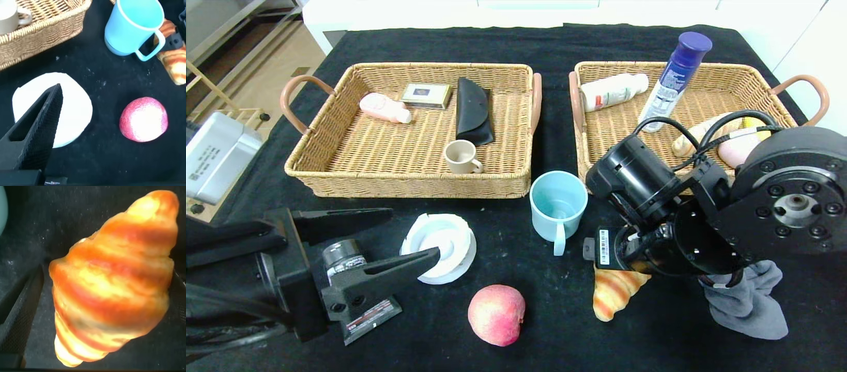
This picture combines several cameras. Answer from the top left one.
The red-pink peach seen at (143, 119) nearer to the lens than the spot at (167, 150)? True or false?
True
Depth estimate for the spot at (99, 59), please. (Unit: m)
That's 0.304 m.
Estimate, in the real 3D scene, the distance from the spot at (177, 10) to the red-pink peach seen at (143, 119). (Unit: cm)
That's roughly 33.4 cm.
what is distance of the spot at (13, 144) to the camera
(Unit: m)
Roughly 0.073 m from the viewpoint.
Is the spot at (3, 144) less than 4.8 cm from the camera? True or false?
False
